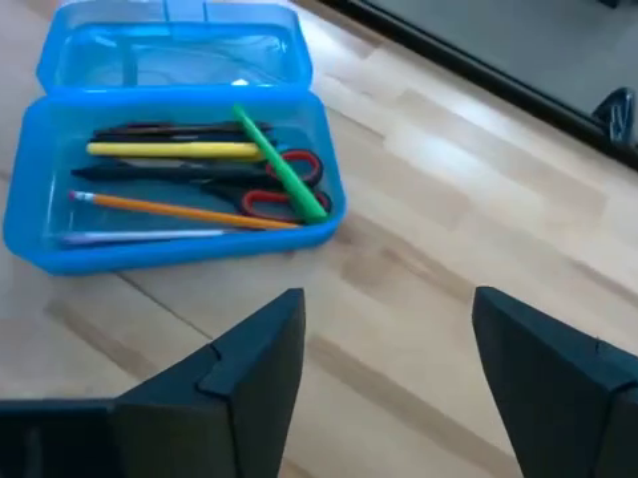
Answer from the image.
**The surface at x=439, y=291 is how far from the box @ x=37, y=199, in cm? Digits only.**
30.1

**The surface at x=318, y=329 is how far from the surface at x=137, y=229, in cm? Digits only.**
15.1

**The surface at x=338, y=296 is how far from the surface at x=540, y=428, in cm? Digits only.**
24.5

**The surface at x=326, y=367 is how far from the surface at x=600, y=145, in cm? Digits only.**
35.7

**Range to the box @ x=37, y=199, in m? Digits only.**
0.328

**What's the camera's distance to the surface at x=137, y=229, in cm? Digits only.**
32.8

